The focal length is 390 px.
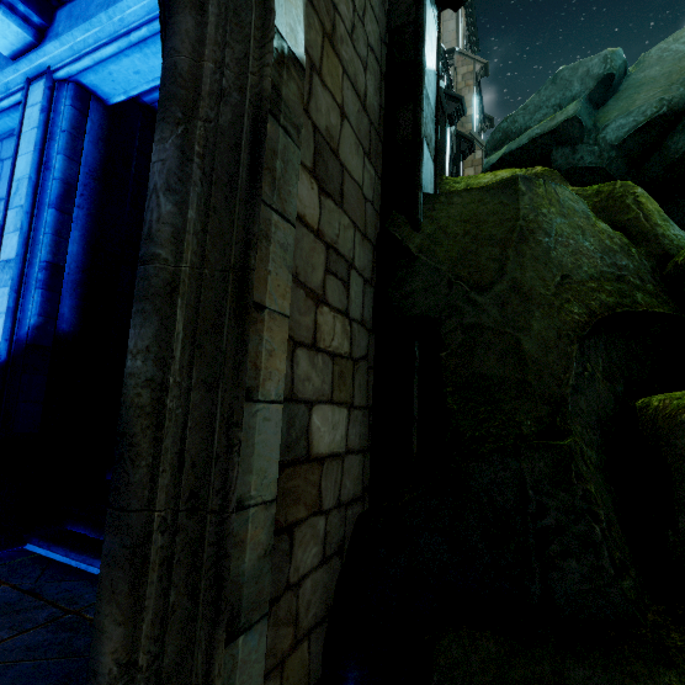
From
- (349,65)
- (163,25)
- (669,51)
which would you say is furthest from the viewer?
(669,51)

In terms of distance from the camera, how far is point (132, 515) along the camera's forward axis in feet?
4.58

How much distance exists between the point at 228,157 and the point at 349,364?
151 cm

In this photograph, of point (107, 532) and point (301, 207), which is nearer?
point (107, 532)

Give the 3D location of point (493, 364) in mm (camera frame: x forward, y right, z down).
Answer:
(2562, 974, 148)

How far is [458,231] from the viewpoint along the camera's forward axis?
3.22 m

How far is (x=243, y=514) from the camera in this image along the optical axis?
5.16 ft

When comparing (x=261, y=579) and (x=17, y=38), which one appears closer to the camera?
(x=261, y=579)

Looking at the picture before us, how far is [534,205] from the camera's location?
3238 millimetres

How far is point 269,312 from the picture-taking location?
1.79 m

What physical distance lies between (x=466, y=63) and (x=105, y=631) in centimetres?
2651

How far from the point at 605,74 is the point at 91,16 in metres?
12.8

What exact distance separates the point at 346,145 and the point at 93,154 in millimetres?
4103

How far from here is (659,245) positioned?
341cm

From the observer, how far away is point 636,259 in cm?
333

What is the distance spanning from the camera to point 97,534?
4145 mm

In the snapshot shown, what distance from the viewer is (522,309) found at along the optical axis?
8.86 ft

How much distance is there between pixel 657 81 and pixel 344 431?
1394cm

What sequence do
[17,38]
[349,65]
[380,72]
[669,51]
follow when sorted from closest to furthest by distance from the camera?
[349,65] → [380,72] → [17,38] → [669,51]

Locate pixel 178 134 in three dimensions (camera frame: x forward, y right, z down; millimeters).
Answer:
(1663, -685, -856)

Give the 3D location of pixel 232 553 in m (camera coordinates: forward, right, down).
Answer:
(1.50, -0.43, 0.83)

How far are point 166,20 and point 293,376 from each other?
1844 mm

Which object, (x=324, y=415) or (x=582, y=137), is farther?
(x=582, y=137)
